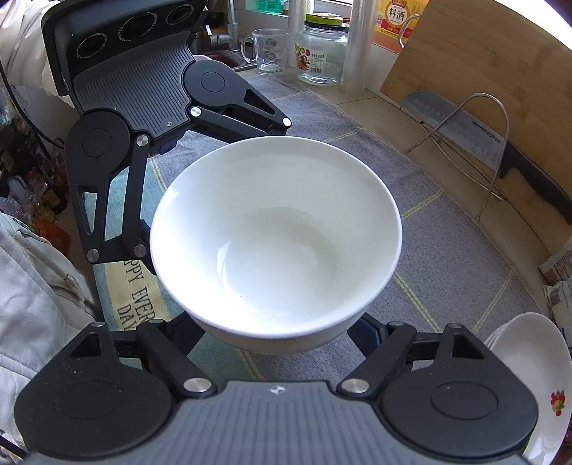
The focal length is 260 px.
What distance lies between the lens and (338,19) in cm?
38.3

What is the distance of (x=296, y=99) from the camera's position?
1.420 feet

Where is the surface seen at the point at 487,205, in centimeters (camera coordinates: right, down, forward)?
(29.9, -4.3, 31.4)

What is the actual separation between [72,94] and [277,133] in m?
0.142

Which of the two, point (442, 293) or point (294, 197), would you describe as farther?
point (442, 293)

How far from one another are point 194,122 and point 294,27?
50.6 centimetres

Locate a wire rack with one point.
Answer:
(477,132)

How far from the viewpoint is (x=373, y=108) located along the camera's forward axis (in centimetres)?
44.4

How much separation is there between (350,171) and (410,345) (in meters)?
0.085

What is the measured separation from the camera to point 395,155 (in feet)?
1.156

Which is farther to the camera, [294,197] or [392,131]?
[392,131]

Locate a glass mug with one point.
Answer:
[268, 49]

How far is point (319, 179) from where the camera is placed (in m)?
0.139

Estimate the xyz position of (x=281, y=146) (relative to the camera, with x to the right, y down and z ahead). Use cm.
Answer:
(-0.2, -4.5, 13.6)

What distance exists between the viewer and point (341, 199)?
0.441 ft

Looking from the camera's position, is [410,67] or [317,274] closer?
[317,274]

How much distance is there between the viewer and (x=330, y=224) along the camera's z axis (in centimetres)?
14.0

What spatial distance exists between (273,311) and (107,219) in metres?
0.246

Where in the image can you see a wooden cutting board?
(484, 64)

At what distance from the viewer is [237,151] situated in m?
0.133
